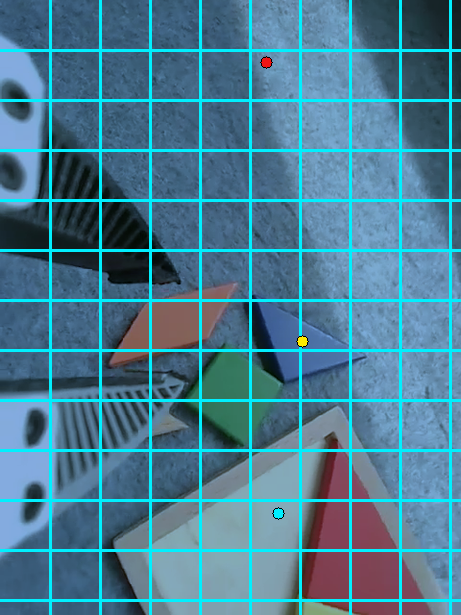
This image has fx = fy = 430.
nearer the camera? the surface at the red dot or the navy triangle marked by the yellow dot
Measured from the camera, the closer of the surface at the red dot and the navy triangle marked by the yellow dot is the navy triangle marked by the yellow dot.
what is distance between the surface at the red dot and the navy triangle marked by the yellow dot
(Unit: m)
Between the surface at the red dot and the navy triangle marked by the yellow dot, the distance is 0.179m.
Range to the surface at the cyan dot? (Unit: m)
Relative to the camera, the surface at the cyan dot sits at a depth of 0.200m.
